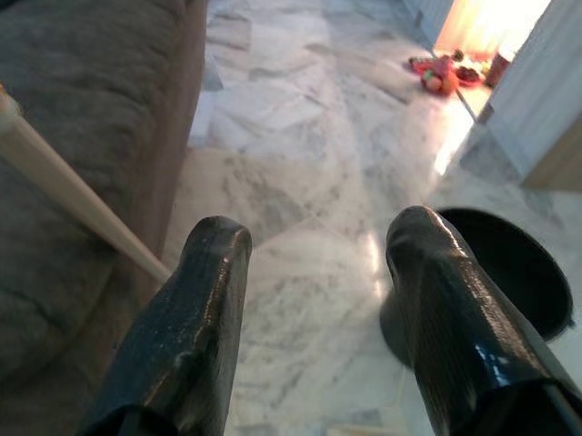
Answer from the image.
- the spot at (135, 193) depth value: 366 millimeters
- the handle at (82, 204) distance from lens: 222 millimeters
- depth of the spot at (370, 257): 991 millimeters
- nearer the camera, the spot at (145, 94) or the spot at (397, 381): the spot at (145, 94)
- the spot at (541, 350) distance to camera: 58 millimeters
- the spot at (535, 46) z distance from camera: 1276 millimeters
